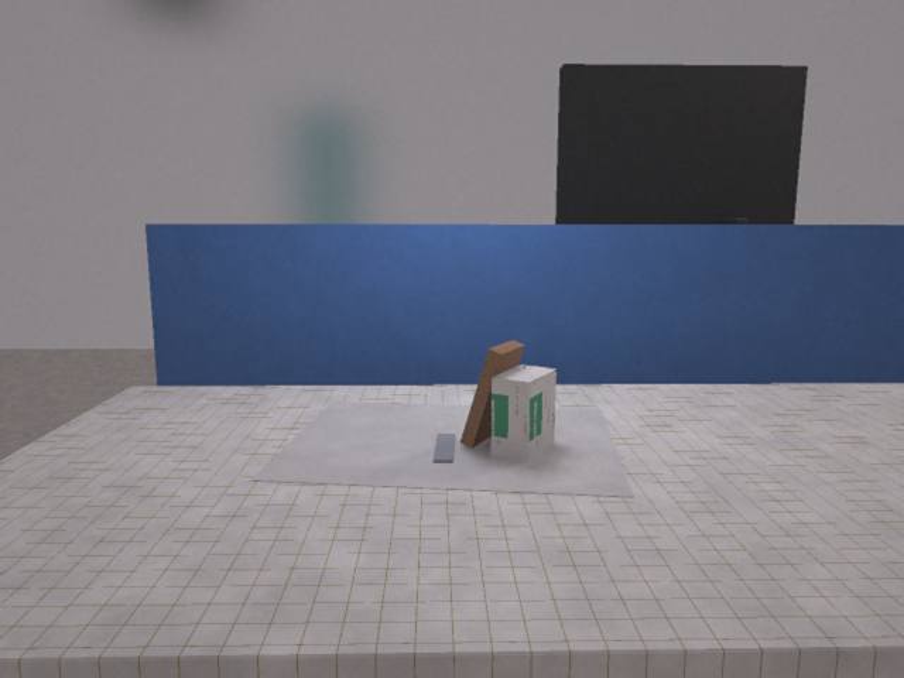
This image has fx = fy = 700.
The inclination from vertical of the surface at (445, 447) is 89°.
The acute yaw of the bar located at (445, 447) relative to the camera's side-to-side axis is 88°.
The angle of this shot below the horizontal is 10°.
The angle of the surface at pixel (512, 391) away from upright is 0°.
